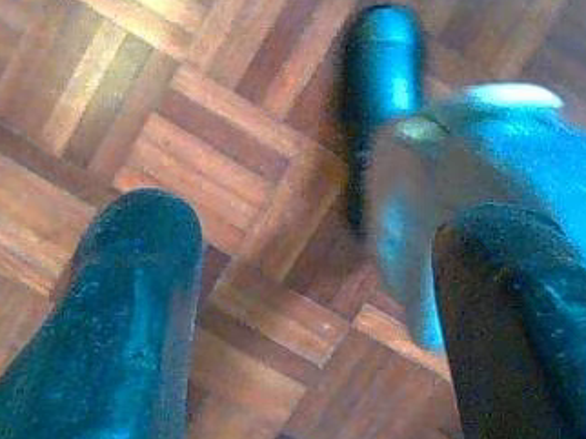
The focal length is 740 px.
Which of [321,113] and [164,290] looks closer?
[164,290]

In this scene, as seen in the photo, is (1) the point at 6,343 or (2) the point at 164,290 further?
(1) the point at 6,343

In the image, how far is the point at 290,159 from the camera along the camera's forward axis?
2.086 feet

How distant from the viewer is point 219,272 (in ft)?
2.17

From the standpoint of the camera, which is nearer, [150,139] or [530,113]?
[530,113]

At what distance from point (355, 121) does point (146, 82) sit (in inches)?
7.12

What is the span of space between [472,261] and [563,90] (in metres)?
0.59

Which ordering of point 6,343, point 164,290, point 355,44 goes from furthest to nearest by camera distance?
point 6,343, point 355,44, point 164,290

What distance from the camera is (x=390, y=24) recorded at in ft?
1.93

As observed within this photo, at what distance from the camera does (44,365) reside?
0.06m

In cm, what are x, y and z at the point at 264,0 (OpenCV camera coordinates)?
(-2.4, -18.1, 60.1)

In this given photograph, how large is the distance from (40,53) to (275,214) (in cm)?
24.3

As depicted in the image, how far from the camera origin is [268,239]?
2.144ft

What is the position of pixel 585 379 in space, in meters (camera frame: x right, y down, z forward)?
(0.024, 0.013, 0.062)

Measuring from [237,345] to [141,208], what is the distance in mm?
598

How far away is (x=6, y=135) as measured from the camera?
62.5cm

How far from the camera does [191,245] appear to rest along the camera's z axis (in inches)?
3.56

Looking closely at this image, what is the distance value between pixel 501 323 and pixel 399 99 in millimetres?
529

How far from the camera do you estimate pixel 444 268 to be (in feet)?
0.33

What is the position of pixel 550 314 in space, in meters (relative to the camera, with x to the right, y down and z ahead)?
(0.024, 0.009, 0.069)

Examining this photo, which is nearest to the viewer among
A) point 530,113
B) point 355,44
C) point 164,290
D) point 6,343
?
point 164,290

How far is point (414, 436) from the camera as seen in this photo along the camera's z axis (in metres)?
0.71

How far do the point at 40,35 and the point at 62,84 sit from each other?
44mm
